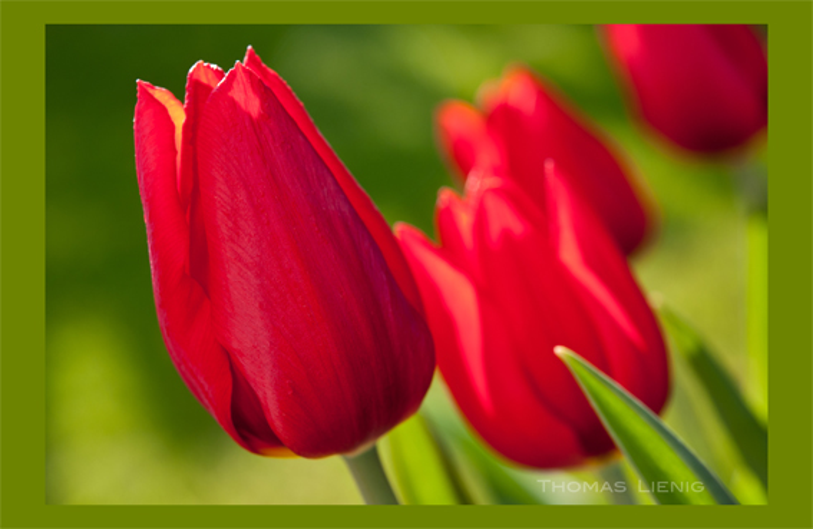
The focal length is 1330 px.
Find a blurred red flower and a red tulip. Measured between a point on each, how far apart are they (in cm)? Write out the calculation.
Blurred red flower: pixel (534, 313), depth ≈ 23.9 cm
Red tulip: pixel (273, 270), depth ≈ 20.7 cm
Difference across the image ≈ 4.4 cm
Depth difference = 23.9 - 20.7 = 3.2 cm
Distance = √(difference across the image² + depth difference²) = √(4.4² + 3.2²) = 5.4 cm
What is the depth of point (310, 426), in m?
0.214
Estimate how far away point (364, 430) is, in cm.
22.0
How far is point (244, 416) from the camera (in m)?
0.218
